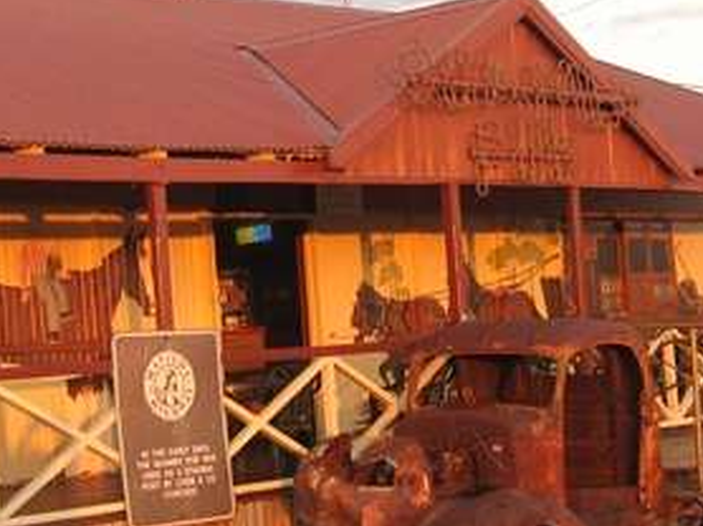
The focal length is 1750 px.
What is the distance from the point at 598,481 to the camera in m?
12.5

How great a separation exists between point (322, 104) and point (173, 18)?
3519mm

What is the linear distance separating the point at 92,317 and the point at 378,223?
11.8 ft

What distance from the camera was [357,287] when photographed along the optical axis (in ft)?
56.1

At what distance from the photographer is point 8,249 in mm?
14336

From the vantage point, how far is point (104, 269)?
15.0m

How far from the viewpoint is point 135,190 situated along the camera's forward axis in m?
14.8

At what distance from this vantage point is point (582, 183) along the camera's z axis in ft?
52.4

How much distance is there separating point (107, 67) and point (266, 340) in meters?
3.89

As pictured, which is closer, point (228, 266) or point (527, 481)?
point (527, 481)

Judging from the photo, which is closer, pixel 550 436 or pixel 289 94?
pixel 550 436

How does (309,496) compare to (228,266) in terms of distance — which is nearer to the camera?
(309,496)

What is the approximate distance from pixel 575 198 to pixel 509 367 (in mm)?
3610

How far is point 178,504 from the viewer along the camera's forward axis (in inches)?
467

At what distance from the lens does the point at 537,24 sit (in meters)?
15.6

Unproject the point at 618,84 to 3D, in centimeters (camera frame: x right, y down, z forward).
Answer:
(250, -167, 1645)

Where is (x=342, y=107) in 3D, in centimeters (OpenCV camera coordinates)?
(-7, -125, 1407)

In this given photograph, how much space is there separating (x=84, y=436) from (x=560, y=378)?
3.22 m

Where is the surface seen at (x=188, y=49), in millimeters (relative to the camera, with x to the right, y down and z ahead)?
(-1471, -1927, 15682)

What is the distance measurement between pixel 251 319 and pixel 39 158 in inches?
223

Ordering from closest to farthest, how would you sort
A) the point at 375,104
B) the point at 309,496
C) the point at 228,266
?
the point at 309,496 → the point at 375,104 → the point at 228,266

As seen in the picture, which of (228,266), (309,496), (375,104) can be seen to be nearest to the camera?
(309,496)

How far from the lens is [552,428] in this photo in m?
11.7
